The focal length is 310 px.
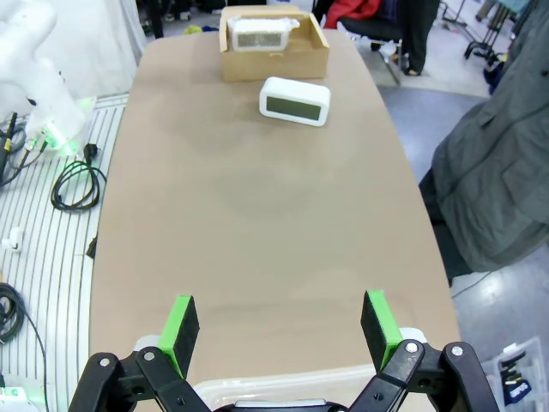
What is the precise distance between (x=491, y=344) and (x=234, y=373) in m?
1.549

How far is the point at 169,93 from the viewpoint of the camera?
662 millimetres

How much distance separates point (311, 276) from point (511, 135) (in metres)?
0.450

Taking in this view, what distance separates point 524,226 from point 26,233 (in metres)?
1.127

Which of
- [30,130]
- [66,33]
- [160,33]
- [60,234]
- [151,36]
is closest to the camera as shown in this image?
[60,234]

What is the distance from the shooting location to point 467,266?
639 mm

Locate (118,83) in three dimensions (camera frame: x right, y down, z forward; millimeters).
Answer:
(-1033, -848, 1779)

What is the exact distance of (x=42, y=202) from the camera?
2.178 feet

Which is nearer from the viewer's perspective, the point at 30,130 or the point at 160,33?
the point at 30,130

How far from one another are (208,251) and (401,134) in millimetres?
1786

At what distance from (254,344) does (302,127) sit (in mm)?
421

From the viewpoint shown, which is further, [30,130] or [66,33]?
[66,33]

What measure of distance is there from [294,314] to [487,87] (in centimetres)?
306.4

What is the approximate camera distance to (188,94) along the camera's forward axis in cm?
65.9

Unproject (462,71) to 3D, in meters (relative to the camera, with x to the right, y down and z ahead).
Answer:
(1.803, -1.334, 2.389)

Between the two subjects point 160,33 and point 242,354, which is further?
point 160,33

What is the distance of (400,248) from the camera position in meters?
0.500

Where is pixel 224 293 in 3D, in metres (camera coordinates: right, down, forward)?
(-0.075, 0.124, 0.455)

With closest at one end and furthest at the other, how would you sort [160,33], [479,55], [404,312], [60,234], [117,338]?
[117,338], [404,312], [60,234], [160,33], [479,55]

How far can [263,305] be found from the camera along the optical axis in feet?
1.474

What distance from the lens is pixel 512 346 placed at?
47.48 inches

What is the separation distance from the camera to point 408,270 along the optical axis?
1.577 ft

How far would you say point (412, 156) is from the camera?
181.6 centimetres
